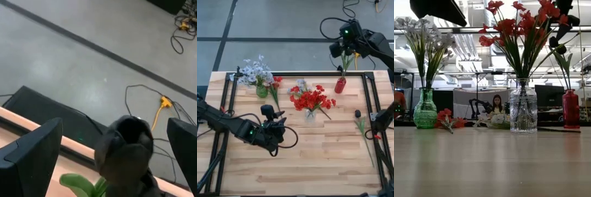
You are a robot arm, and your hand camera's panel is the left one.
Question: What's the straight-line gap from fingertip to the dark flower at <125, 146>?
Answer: The dark flower at <125, 146> sits 2.1 centimeters from the gripper's fingertips.

